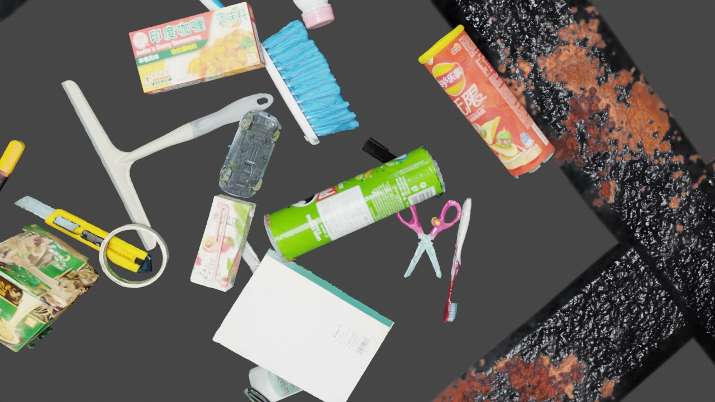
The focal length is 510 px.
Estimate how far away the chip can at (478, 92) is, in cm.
70.1
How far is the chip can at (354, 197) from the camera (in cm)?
68.5
